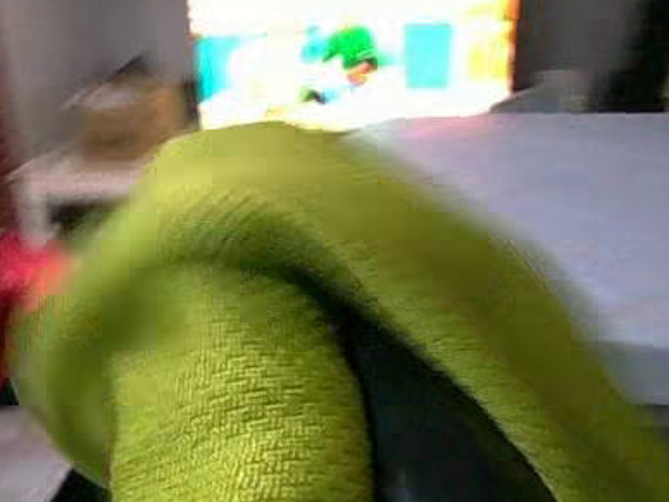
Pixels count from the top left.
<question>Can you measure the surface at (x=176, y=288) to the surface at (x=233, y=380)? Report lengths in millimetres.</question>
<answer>17</answer>
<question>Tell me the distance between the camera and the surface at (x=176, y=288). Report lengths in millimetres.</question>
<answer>78</answer>
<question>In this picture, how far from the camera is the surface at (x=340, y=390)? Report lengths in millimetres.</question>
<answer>67</answer>
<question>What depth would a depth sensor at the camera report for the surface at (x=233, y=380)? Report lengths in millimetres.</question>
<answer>65</answer>
